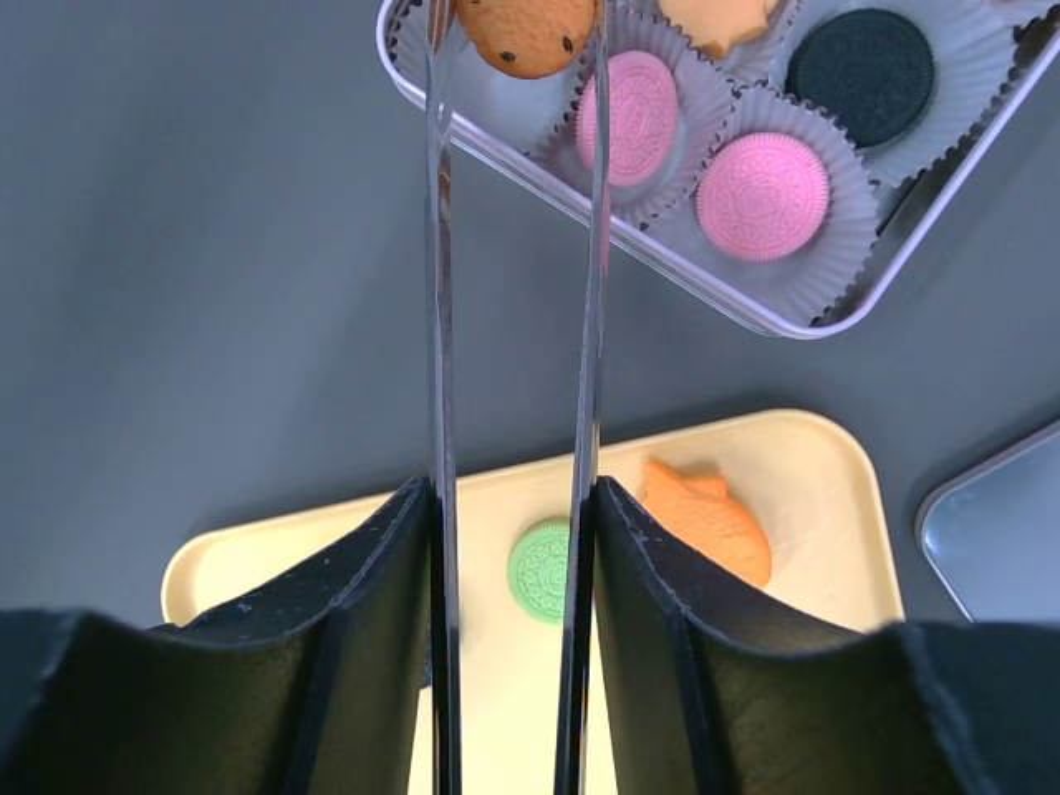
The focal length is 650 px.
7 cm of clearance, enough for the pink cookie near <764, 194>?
Yes.
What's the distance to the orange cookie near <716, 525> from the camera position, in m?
~0.248 m.
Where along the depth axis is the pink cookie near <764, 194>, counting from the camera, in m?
~0.226 m.
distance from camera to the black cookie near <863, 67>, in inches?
~8.7 in.
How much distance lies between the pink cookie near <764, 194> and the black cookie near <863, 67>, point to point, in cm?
~5.4 cm.
